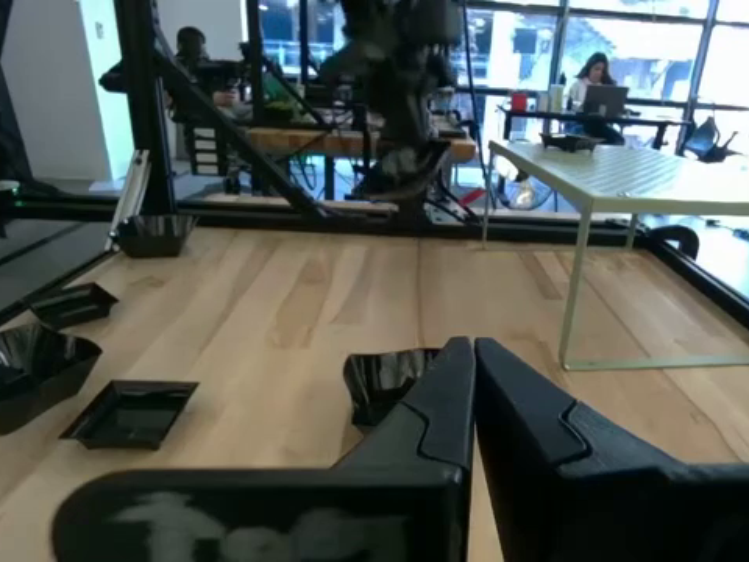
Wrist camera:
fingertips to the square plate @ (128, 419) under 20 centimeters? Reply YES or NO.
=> NO
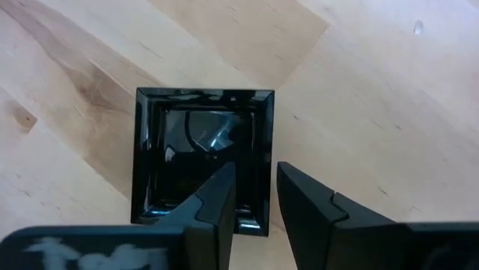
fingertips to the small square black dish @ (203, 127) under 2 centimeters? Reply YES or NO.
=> NO
